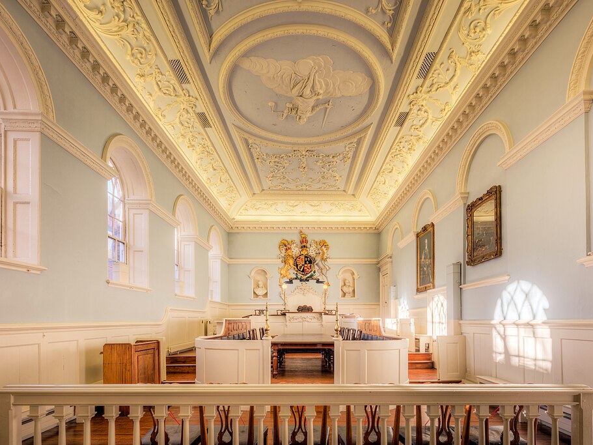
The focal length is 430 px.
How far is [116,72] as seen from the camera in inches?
282

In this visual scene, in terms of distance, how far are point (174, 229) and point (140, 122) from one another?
355cm

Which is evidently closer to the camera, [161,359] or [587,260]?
[587,260]

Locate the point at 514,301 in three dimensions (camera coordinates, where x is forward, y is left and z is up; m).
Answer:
(6.58, -3.32, -1.20)

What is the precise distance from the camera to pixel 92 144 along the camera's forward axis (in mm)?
6902

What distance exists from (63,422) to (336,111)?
370 inches

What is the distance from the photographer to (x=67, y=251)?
6.14 metres

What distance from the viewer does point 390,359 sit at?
7.28 m

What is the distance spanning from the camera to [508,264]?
689 centimetres

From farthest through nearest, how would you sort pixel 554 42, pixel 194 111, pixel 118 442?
1. pixel 194 111
2. pixel 554 42
3. pixel 118 442

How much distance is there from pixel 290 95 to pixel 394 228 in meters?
8.39

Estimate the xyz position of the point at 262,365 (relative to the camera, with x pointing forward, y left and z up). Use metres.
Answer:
(7.36, 0.58, -2.42)

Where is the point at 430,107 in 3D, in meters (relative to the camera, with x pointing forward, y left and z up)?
(9.67, -2.99, 2.56)

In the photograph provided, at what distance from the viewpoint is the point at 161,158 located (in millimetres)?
10402

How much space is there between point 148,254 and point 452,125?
276 inches

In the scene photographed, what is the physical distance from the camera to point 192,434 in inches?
141

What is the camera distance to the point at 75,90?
20.8 ft

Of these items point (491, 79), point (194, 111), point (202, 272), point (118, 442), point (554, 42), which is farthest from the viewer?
point (202, 272)

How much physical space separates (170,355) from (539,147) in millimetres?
8863

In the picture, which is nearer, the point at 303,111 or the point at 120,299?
the point at 120,299

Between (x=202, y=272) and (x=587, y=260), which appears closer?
(x=587, y=260)

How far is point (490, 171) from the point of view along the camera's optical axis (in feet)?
25.3

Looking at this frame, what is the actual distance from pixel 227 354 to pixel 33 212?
12.3ft
